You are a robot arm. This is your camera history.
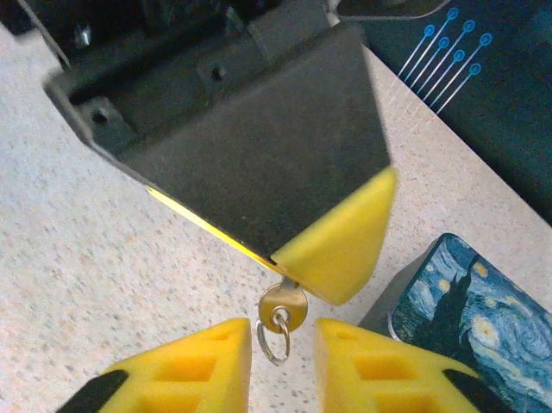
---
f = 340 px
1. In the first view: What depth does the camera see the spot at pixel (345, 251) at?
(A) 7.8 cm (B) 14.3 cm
A
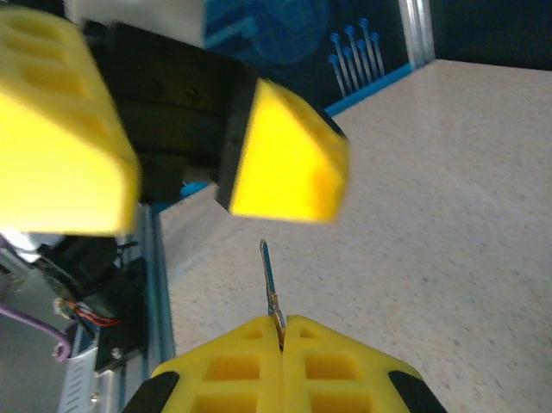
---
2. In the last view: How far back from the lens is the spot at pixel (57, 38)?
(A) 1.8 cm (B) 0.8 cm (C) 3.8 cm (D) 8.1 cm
D
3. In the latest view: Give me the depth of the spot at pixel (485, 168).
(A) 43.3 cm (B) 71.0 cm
A
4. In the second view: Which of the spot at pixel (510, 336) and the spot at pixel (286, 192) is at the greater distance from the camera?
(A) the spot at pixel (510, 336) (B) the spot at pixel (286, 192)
A
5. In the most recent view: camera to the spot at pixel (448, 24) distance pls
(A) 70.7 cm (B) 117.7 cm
A
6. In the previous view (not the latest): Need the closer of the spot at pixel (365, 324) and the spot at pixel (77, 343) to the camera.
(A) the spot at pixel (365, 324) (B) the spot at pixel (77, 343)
B
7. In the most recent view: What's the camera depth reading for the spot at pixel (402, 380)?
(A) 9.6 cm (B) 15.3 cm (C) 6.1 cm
C
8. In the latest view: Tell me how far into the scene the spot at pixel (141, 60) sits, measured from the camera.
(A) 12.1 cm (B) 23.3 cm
A
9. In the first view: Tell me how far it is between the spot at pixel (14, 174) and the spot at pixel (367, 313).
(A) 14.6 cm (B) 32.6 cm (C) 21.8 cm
B
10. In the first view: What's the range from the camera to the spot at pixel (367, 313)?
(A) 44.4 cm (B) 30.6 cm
B
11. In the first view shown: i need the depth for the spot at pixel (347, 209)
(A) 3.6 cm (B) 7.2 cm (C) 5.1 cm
B
